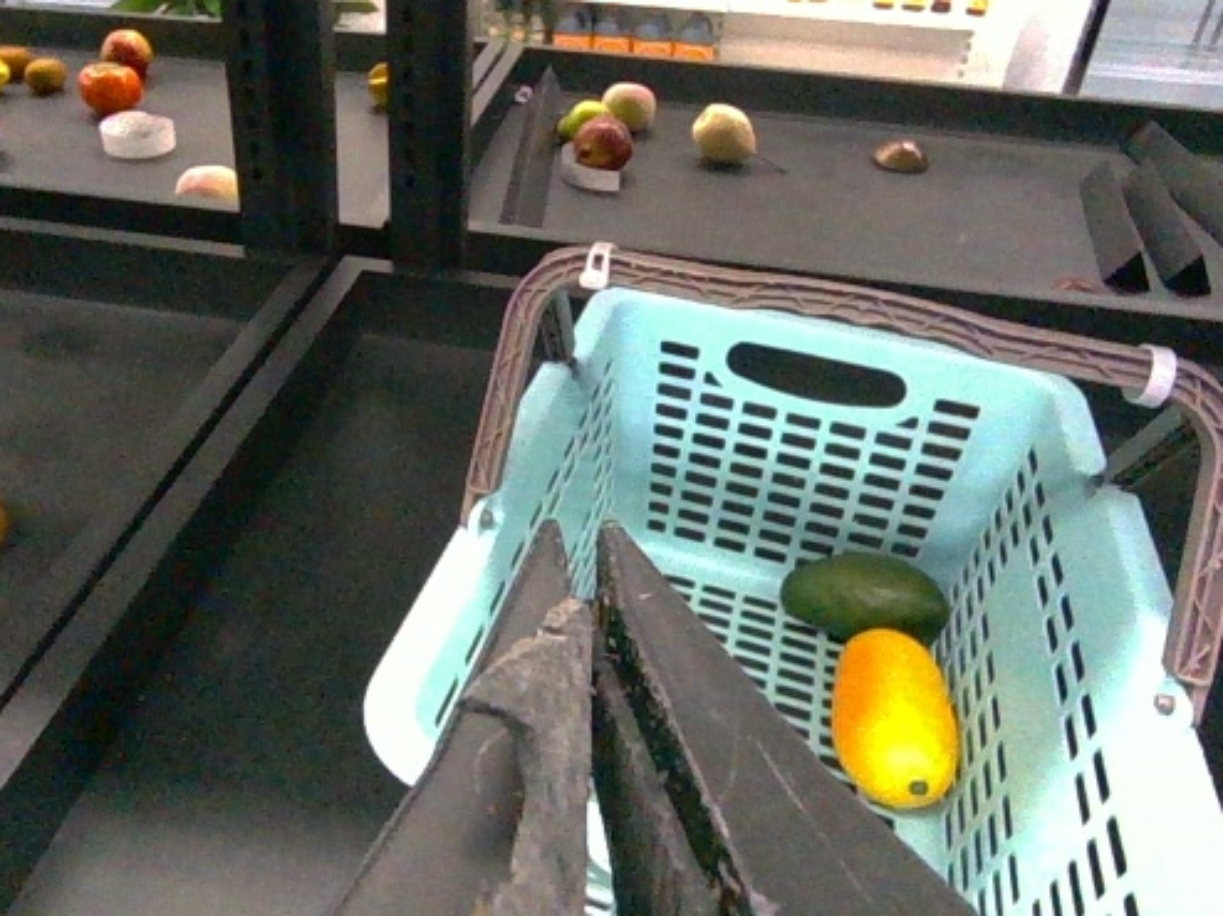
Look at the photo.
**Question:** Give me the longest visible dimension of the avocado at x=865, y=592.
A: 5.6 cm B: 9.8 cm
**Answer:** B

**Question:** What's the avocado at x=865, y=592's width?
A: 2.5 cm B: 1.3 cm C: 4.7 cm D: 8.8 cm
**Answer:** C

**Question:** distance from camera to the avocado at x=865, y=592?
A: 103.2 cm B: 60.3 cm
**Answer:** B

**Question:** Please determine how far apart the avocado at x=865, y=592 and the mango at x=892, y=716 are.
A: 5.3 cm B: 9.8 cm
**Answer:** B

